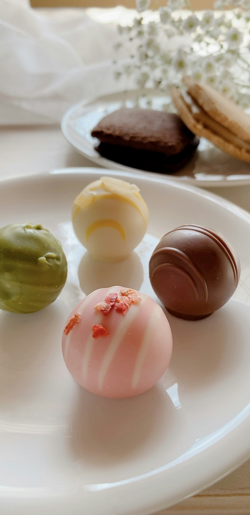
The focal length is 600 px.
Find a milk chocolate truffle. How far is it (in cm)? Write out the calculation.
Position in the image: (193, 271)
Opposite edges: (191, 319), (195, 225)
Size in the image = sqrt((195 - 191)^2 + (319 - 225)^2) = 94 px
Actual size: about 2.7 cm
Depth = focal length * actual size / size in the image = 600 * 2.7 / 94 = 17.2 cm
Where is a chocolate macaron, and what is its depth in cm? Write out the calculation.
Position in the image: (146, 140)
Opposite edges: (92, 131), (196, 147)
Size in the image = sqrt((196 - 92)^2 + (147 - 131)^2) = 105 px
Actual size: about 4.5 cm
Depth = focal length * actual size / size in the image = 600 * 4.5 / 105 = 25.7 cm
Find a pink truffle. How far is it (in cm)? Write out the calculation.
Position in the image: (116, 343)
Opposite edges: (113, 397), (120, 286)
Size in the image = sqrt((120 - 113)^2 + (397 - 286)^2) = 111 px
Actual size: about 2.9 cm
Depth = focal length * actual size / size in the image = 600 * 2.9 / 111 = 15.7 cm
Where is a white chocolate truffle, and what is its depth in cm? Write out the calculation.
Position in the image: (110, 218)
Opposite edges: (109, 177), (111, 260)
Size in the image = sqrt((111 - 109)^2 + (260 - 177)^2) = 83 px
Actual size: about 2.8 cm
Depth = focal length * actual size / size in the image = 600 * 2.8 / 83 = 20.2 cm
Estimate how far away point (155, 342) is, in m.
0.157
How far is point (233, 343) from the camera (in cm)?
17.1
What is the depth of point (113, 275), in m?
0.201
